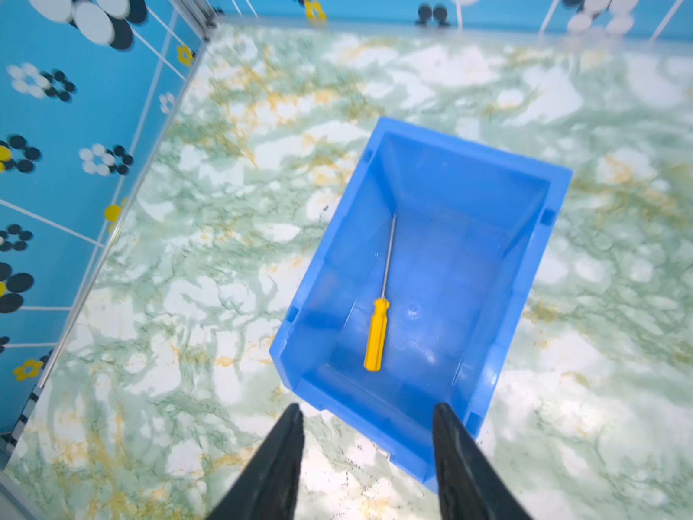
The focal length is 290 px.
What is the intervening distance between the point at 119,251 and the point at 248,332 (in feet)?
0.86

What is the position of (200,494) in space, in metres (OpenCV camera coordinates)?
(-0.162, 0.244, 0.337)

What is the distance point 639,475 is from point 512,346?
5.01 inches

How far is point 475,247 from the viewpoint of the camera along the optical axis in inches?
12.01

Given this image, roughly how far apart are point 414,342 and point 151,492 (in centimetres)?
34.9

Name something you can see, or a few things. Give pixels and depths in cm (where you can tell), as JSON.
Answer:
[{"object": "screwdriver", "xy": [377, 334], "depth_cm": 29.9}, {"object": "bin", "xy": [513, 252]}]

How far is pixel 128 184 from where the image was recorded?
530 mm

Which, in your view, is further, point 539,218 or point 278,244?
point 278,244

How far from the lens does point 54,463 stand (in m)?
0.40

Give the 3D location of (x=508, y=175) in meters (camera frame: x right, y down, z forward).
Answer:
(0.125, -0.061, 0.216)

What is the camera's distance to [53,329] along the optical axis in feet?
1.65

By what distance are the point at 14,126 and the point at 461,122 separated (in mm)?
582

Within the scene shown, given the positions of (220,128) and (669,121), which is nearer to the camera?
(669,121)

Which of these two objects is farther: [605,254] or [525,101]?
[525,101]

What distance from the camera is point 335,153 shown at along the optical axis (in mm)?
383

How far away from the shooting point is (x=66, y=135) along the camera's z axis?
0.44 meters

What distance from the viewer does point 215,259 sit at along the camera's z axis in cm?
40.2

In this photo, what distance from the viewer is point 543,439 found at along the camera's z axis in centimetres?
25.6
